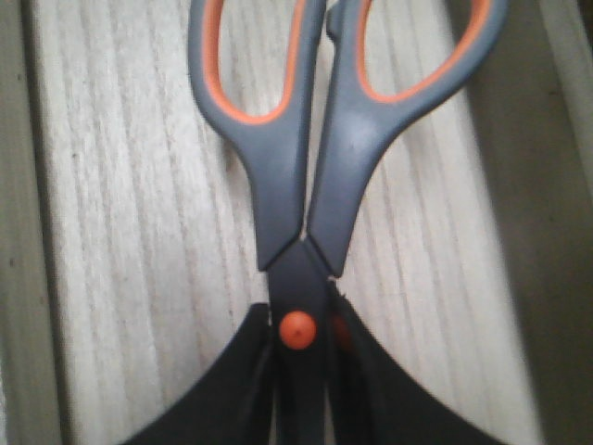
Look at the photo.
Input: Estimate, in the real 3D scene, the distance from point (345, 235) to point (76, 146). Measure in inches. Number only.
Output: 3.8
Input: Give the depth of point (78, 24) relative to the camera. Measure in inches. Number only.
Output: 6.3
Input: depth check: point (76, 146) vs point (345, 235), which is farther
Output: point (76, 146)
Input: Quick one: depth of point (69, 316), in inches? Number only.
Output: 5.6
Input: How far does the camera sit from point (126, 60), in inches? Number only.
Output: 6.4
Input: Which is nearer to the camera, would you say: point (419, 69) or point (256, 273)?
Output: point (256, 273)
